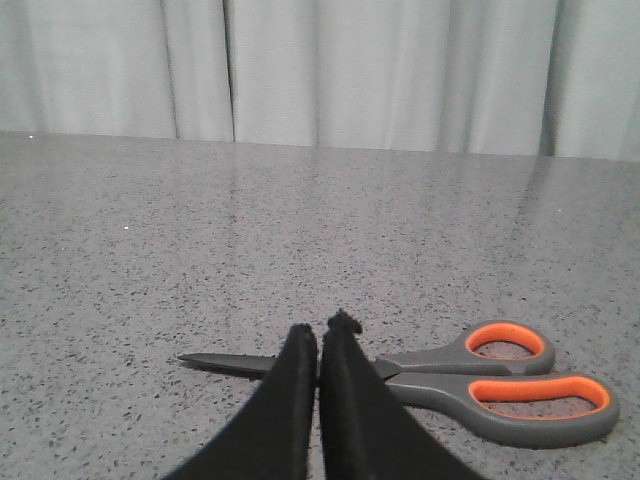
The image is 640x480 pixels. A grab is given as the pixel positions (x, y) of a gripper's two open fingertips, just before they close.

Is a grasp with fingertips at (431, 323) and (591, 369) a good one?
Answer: Yes

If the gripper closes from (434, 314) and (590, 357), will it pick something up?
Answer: No

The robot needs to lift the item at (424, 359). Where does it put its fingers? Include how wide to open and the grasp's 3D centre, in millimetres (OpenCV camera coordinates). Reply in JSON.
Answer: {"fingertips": [[456, 329], [576, 459]], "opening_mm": 89, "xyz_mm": [90, 79, 239]}

